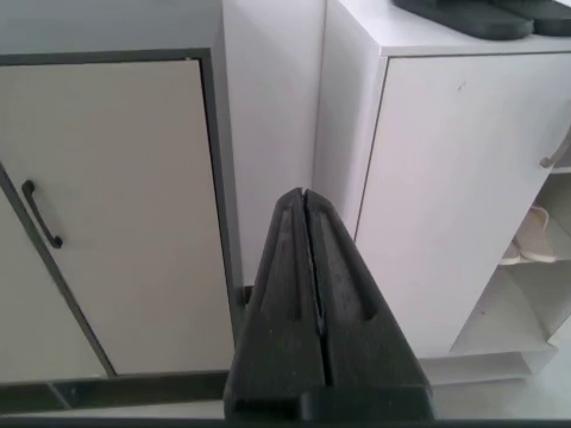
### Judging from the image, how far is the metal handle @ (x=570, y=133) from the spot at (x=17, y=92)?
Approximately 635 millimetres

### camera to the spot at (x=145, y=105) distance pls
Approximately 410 millimetres

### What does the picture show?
It shows a dark robot gripper in front of a grey-framed cabinet and a white cabinet with shoes on its shelves.

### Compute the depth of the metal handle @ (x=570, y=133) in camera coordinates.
Approximately 490 millimetres

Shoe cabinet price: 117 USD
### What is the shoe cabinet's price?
117 USD

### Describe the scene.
A dark gripper points forward in the center of the view, in front of two pale cabinets. The left one has a grey frame and a dark handle, while the white one on the right has a door and open shelves holding a pair of light-colored shoes. Dark footwear-like items rest on top of the white cabinet.

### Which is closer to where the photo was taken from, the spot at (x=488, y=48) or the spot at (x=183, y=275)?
The spot at (x=488, y=48)

